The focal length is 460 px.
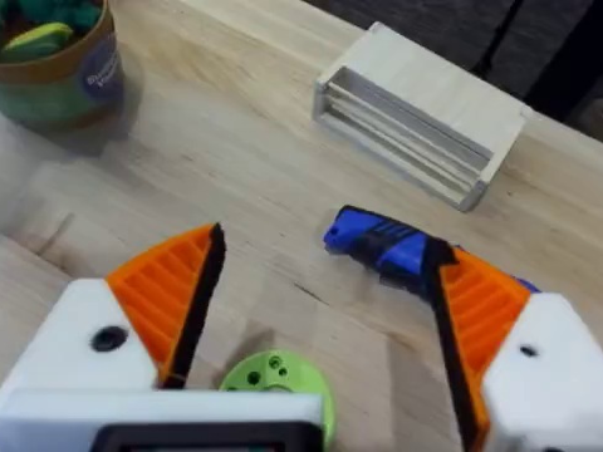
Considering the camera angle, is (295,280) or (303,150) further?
(303,150)

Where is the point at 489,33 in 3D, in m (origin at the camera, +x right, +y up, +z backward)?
(0.787, 0.810, -1.889)

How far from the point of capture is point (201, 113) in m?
0.47

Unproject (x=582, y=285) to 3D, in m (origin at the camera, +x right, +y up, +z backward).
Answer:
(0.256, -0.055, -0.413)

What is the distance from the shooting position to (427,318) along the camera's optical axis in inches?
15.31

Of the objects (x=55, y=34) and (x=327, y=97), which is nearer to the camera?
(x=55, y=34)

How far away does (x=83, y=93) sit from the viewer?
0.41m

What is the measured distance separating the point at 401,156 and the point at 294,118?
0.12 meters

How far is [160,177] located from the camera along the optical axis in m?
0.43

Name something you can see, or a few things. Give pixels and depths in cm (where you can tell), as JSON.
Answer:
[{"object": "blue screwdriver", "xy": [385, 245], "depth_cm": 38.0}, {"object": "bright green ring disc", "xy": [278, 382]}, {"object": "slatted wooden box", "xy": [422, 114], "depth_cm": 42.3}]

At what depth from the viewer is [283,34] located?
20.76 inches

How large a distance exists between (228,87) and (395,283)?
268 mm

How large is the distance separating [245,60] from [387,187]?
0.21 metres

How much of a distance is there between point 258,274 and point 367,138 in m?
0.18

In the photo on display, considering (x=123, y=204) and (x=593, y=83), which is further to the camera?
(x=593, y=83)

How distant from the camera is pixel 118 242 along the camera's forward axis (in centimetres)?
40.2

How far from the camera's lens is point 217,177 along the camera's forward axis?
0.44m

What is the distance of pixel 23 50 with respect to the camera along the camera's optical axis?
38.1 cm
